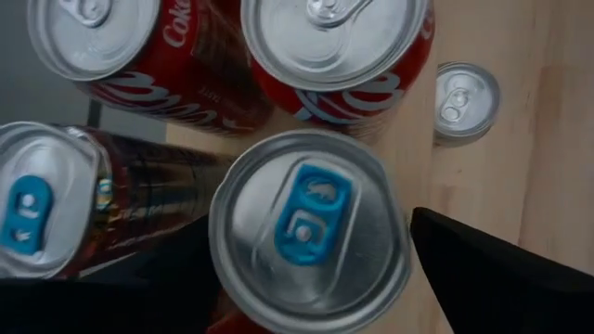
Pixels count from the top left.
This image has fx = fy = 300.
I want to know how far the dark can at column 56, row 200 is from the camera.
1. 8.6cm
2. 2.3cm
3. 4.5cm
1
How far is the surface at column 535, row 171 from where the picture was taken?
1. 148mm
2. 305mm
2
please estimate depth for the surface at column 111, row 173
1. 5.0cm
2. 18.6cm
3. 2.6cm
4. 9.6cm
4
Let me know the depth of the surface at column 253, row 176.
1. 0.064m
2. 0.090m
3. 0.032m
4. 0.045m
2
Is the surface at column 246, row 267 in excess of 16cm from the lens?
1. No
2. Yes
1
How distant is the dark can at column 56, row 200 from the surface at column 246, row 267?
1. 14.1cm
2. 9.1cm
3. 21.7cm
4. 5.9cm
4
